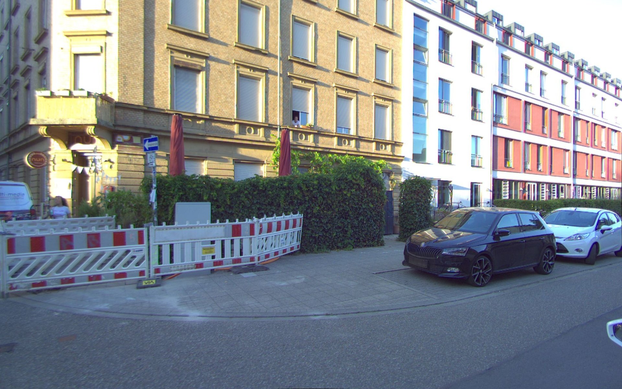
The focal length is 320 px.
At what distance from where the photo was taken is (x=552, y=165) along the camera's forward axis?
32252 millimetres

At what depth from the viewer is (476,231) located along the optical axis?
661cm

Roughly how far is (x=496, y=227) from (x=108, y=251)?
24.8 feet

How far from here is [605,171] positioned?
130ft

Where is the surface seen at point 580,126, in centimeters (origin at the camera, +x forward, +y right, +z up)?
(3564, 2980, 755)

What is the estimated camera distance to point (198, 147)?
14.4m

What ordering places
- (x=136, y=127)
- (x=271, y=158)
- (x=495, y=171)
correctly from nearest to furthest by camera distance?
1. (x=136, y=127)
2. (x=271, y=158)
3. (x=495, y=171)

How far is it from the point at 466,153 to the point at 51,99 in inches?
987

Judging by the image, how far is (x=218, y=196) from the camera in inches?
314

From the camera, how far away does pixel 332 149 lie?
18.1 m

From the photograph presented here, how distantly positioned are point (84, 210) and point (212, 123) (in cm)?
689

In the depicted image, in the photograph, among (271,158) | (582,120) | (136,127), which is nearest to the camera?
(136,127)

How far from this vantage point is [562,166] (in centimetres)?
3380

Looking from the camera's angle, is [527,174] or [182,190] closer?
[182,190]

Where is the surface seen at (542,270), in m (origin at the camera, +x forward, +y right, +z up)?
(7.38, 5.30, -1.64)

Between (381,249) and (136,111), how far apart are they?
11.1 meters

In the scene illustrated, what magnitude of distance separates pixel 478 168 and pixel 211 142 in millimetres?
20781

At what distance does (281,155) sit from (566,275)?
956cm

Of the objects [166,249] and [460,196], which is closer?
[166,249]

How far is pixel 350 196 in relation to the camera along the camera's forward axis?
999 cm

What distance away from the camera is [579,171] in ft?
117

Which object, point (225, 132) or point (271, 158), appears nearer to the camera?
point (225, 132)

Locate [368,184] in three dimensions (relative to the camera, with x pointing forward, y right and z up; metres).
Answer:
(10.42, 1.81, 0.40)
